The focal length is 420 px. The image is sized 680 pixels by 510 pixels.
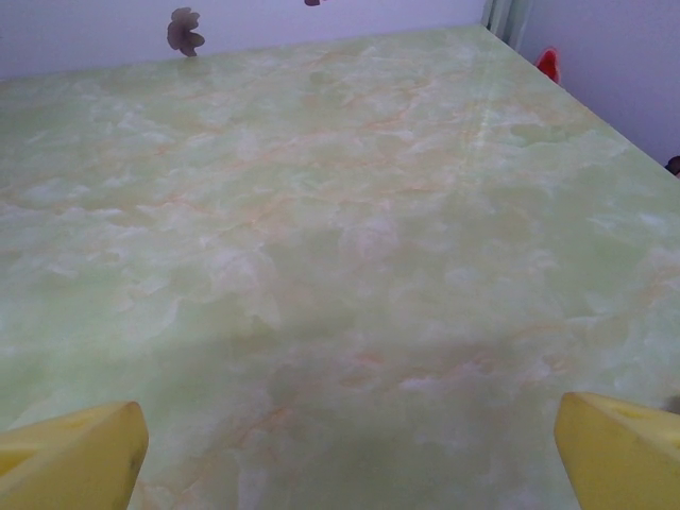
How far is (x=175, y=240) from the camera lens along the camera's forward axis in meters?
0.229

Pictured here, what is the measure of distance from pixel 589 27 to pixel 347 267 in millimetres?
312

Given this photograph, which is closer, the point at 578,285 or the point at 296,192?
the point at 578,285

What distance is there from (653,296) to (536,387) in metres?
0.084

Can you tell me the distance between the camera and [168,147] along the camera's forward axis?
291mm

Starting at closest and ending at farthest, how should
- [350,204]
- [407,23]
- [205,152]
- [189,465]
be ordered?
[189,465] → [350,204] → [205,152] → [407,23]

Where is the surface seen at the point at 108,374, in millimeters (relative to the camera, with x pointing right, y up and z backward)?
(-101, -51, -176)

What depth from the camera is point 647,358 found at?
0.580 feet

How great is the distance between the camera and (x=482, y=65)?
0.370m

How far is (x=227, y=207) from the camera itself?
24.6 centimetres

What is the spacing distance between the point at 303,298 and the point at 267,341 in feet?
0.092

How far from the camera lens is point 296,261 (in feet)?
0.714

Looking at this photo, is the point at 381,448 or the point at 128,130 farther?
the point at 128,130

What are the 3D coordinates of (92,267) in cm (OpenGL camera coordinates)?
(-13.2, -0.6, -21.7)

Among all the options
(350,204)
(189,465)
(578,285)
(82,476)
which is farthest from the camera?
(350,204)

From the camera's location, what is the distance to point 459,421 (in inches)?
6.34

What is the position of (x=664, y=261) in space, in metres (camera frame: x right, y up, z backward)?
(0.168, -0.003, -0.213)

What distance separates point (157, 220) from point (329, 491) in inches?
6.87

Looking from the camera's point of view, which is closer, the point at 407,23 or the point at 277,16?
the point at 277,16

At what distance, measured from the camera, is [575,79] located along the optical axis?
14.48 inches

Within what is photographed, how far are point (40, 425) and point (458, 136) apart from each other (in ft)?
0.928

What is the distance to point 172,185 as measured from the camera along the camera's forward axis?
0.262 meters

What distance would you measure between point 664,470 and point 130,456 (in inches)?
3.94
